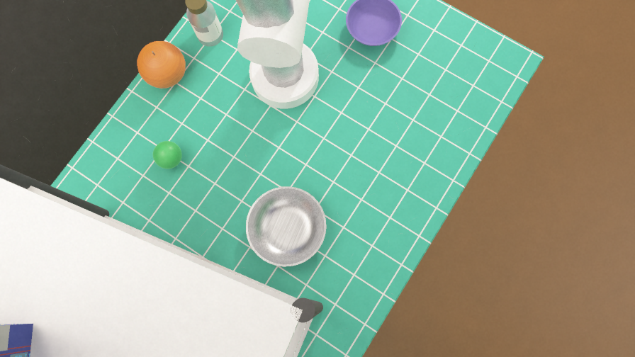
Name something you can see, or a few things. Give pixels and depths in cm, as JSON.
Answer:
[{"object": "bowl", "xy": [285, 226], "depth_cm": 79.6}, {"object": "bottle", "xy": [204, 22], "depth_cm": 80.2}, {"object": "ball", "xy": [167, 154], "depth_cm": 78.8}]

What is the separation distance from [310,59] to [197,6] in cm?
18.5

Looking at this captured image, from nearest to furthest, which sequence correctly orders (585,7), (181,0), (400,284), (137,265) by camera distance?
(137,265), (400,284), (181,0), (585,7)

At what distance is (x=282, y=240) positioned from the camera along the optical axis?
2.595 ft

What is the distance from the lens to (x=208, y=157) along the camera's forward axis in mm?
828

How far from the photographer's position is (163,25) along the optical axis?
149.3 cm

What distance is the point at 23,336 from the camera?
351 mm

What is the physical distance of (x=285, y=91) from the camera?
81.3 centimetres

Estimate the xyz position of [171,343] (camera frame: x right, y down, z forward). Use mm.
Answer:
(-99, 112, 359)

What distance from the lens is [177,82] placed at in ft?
2.736

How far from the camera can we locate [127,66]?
145.0 centimetres

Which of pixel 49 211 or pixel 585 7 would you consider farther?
pixel 585 7

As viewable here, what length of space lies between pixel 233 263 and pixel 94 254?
16.63 inches

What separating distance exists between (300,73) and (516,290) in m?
1.016

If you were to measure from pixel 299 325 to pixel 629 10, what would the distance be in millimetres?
1659

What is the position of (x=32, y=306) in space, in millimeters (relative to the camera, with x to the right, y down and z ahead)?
(-198, 89, 367)

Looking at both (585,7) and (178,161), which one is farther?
(585,7)

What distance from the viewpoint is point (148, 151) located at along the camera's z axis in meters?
0.832
